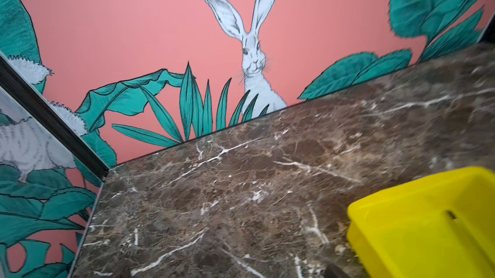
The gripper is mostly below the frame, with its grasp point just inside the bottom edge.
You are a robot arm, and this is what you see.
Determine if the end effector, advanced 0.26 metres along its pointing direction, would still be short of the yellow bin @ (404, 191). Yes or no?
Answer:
No.
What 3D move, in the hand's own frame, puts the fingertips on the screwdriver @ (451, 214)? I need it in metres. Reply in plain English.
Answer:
The hand-frame displacement from the fingertips to the screwdriver @ (451, 214) is 0.330 metres to the right, 0.099 metres down and 0.157 metres forward.
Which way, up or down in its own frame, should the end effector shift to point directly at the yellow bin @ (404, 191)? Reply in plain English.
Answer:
In the gripper's frame, pointing straight at the yellow bin @ (404, 191) requires the gripper to move down.
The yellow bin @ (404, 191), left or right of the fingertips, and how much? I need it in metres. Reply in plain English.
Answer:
The TCP must translate sideways to align with the yellow bin @ (404, 191), by 0.235 metres to the right.
